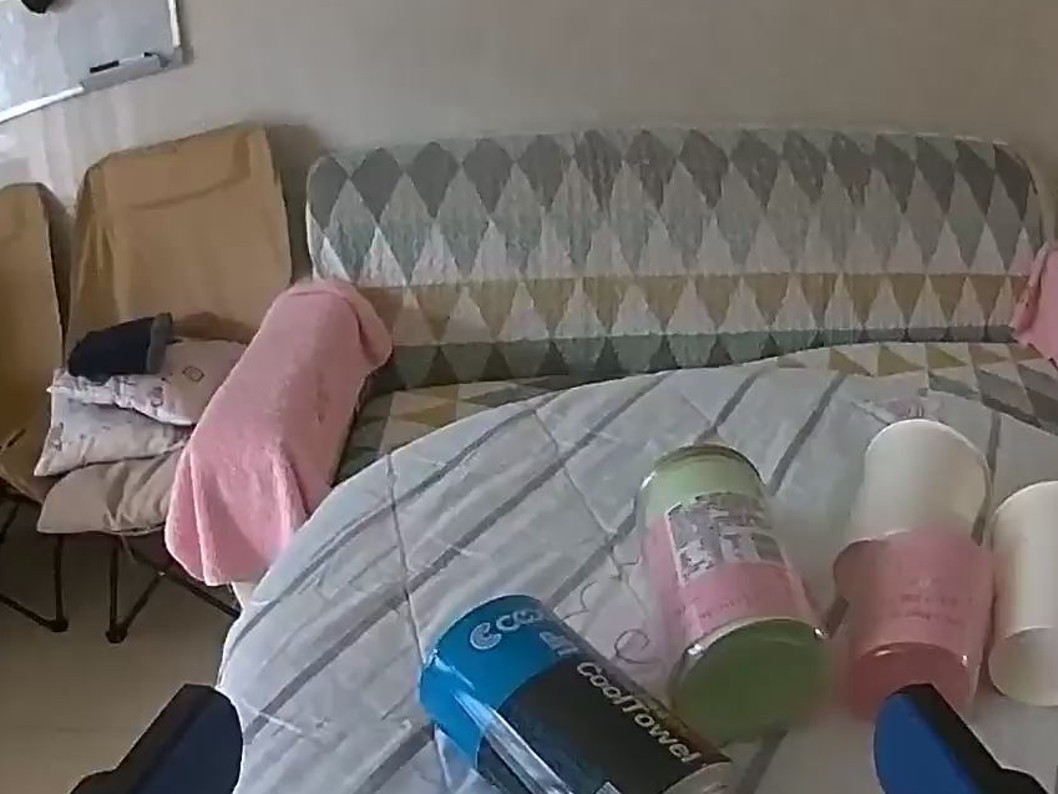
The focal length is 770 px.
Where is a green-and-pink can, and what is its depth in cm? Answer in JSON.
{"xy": [733, 597], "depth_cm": 27.5}
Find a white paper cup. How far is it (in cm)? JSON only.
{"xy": [1051, 597], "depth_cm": 26.9}
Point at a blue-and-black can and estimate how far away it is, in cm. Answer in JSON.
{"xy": [583, 747], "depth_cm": 22.7}
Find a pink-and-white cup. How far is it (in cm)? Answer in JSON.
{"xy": [920, 572], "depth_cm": 28.9}
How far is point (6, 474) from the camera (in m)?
1.131
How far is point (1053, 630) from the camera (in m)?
0.259
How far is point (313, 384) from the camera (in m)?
1.048
